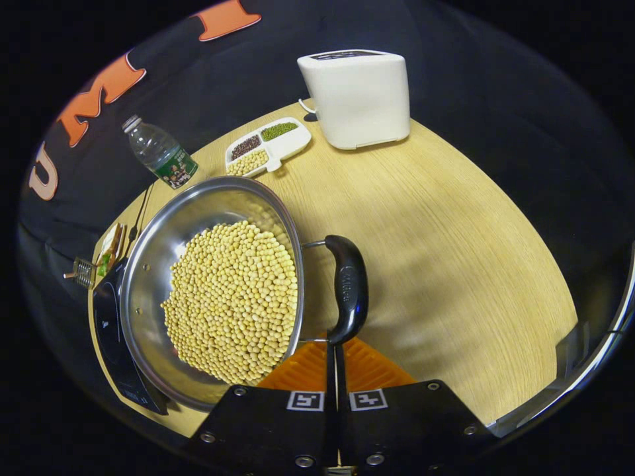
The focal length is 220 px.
### Find which of point column 482, row 369 and point column 147, row 272 lies farther from the camera.
point column 147, row 272

### Let me know the depth of point column 292, row 375.
3.2 inches

### Quick one: depth of point column 319, row 396?
2.2 inches

### From the camera's point of view, which is nearer: point column 399, row 221 or point column 223, row 245?
point column 399, row 221

### How far is point column 290, row 273 from me, looking through this camera?
7.7 inches

### How much is the distance from point column 147, row 272 to point column 319, row 396?
11.9 inches

